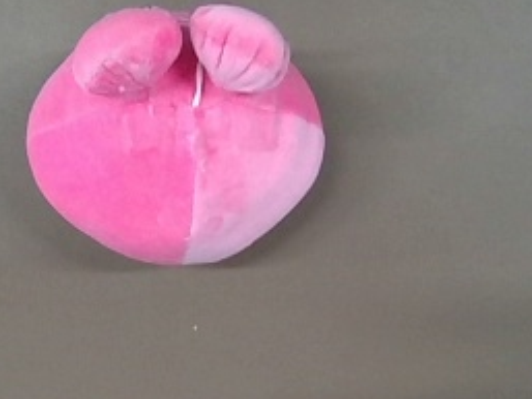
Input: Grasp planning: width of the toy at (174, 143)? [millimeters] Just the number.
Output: 183
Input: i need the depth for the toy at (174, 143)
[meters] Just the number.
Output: 0.452
